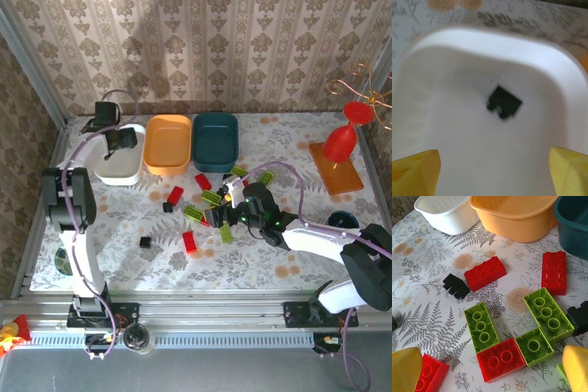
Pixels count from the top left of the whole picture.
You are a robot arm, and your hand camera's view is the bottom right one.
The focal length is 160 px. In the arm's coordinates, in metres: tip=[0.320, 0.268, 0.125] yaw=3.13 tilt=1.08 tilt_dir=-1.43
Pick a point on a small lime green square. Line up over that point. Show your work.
Small lime green square: at (534, 345)
Spot straight below the gripper: (519, 379)
Gap right in the picture ≈ 0.024 m
Gap up in the picture ≈ 0.031 m
Picture right, in the arm's axes = (cos(yaw), sin(yaw)) = (cos(3.13), sin(3.13)) = (-1.000, 0.012)
Picture up, in the arm's axes = (-sin(yaw), cos(yaw)) = (-0.012, -1.000)
Move = gap right * picture right + gap up * picture up = 0.024 * (-1.000, 0.012) + 0.031 * (-0.012, -1.000) = (-0.024, -0.031) m
New position = tip + move = (0.320, 0.268) + (-0.024, -0.031) = (0.296, 0.237) m
Distance to move = sqrt((-0.024)^2 + (-0.031)^2) = 0.039 m
Already lined up (within 0.02 m)? 0.039 >= 0.02, so no
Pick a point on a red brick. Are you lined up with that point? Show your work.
Red brick: at (500, 359)
Spot straight below the gripper: (519, 379)
Gap right in the picture ≈ -0.016 m
Gap up in the picture ≈ 0.019 m
Picture right, in the arm's axes = (cos(yaw), sin(yaw)) = (cos(3.13), sin(3.13)) = (-1.000, 0.012)
Picture up, in the arm's axes = (-sin(yaw), cos(yaw)) = (-0.012, -1.000)
Move = gap right * picture right + gap up * picture up = -0.016 * (-1.000, 0.012) + 0.019 * (-0.012, -1.000) = (0.016, -0.019) m
New position = tip + move = (0.320, 0.268) + (0.016, -0.019) = (0.336, 0.249) m
Distance to move = sqrt(0.016^2 + (-0.019)^2) = 0.025 m
Lined up (within 0.02 m)? 0.025 >= 0.02, so no
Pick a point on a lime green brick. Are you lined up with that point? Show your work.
Lime green brick: at (481, 326)
Spot straight below the gripper: (519, 379)
Gap right in the picture ≈ -0.040 m
Gap up in the picture ≈ 0.063 m
Picture right, in the arm's axes = (cos(yaw), sin(yaw)) = (cos(3.13), sin(3.13)) = (-1.000, 0.012)
Picture up, in the arm's axes = (-sin(yaw), cos(yaw)) = (-0.012, -1.000)
Move = gap right * picture right + gap up * picture up = -0.040 * (-1.000, 0.012) + 0.063 * (-0.012, -1.000) = (0.039, -0.063) m
New position = tip + move = (0.320, 0.268) + (0.039, -0.063) = (0.359, 0.205) m
Distance to move = sqrt(0.039^2 + (-0.063)^2) = 0.074 m
Lined up (within 0.02 m)? 0.074 >= 0.02, so no
